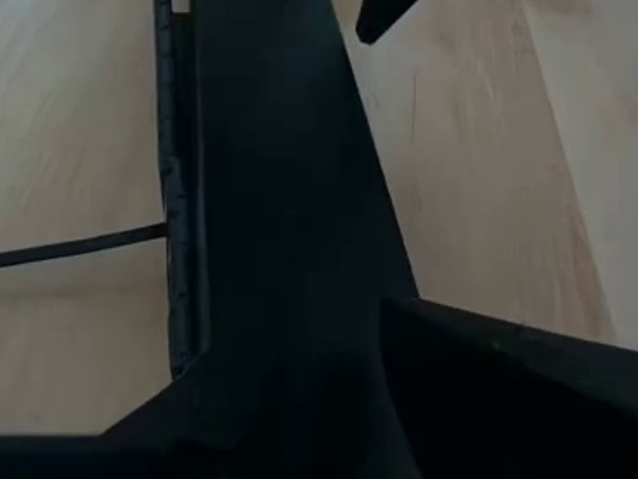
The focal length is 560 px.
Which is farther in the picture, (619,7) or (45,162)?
(619,7)

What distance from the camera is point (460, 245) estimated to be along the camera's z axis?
0.673 feet

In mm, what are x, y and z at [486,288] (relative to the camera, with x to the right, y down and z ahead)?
(57, 17, 196)

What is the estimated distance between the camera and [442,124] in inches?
9.62

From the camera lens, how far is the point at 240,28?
176 millimetres

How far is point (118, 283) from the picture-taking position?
172 millimetres

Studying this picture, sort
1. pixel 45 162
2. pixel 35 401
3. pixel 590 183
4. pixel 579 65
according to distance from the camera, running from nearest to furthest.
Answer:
pixel 35 401 → pixel 45 162 → pixel 590 183 → pixel 579 65

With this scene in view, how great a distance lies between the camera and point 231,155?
0.465ft

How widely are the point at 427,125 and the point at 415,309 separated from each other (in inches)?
6.50

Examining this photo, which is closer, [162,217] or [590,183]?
[162,217]

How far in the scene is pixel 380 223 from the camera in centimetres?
14.7

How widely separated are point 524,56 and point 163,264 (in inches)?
8.41

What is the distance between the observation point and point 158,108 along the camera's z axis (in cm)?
21.4

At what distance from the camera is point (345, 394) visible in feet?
0.365

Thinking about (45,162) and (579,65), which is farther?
(579,65)

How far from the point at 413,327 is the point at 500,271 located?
0.123 metres

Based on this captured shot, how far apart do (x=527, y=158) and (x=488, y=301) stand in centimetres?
7.9

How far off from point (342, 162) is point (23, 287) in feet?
0.338

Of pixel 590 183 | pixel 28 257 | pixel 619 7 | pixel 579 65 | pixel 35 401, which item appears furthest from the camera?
pixel 619 7

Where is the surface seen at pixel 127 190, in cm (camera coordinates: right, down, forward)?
(-6.8, -1.7, 19.4)

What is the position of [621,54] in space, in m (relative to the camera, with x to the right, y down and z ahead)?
(0.161, -0.099, 0.304)

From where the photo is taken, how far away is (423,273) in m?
0.195

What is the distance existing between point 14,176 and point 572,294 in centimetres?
19.9
